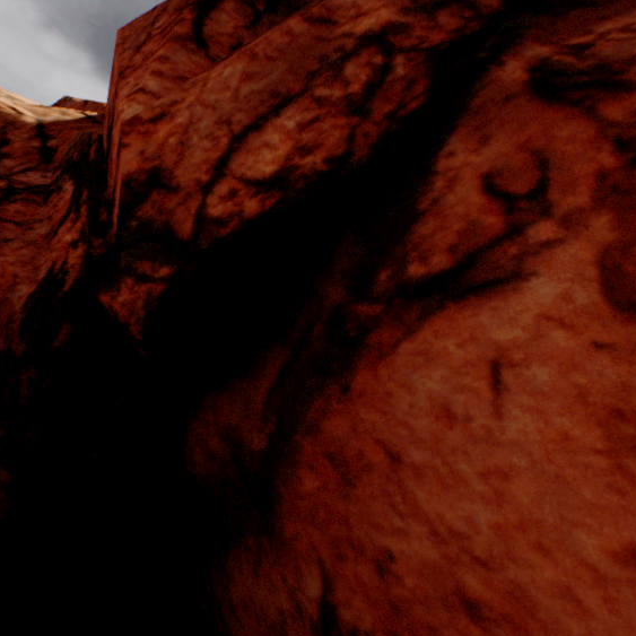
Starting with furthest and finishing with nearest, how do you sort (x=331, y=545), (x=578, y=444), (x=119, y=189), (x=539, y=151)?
(x=119, y=189), (x=331, y=545), (x=539, y=151), (x=578, y=444)

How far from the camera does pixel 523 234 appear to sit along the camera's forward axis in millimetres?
3332

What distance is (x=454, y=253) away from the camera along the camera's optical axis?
12.2 feet

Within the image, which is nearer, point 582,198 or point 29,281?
point 582,198

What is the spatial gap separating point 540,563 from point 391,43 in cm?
501

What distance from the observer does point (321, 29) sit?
416 centimetres

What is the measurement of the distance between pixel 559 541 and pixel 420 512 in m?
1.10

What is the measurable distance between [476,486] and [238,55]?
5.37 m

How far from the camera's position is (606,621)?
100 inches

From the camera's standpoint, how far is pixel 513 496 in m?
3.00

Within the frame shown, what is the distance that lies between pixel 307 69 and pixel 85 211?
167 inches

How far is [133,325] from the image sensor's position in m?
5.38

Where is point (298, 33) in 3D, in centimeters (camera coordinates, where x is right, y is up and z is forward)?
(-22, 340, 420)

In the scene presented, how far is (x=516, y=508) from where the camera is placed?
2.97 metres

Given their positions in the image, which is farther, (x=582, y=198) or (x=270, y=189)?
(x=270, y=189)

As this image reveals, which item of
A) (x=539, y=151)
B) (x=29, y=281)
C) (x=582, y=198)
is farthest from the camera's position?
(x=29, y=281)

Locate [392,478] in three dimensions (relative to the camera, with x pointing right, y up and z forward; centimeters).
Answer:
(75, -160, 367)

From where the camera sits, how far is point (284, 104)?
430cm

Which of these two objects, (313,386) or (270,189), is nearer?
(270,189)

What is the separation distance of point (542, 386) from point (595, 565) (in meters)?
1.27

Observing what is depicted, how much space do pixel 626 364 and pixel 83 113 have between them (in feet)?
37.9

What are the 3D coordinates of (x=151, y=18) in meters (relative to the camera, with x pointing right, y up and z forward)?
(-2.58, 4.67, 5.51)

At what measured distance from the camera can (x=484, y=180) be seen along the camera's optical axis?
12.1ft
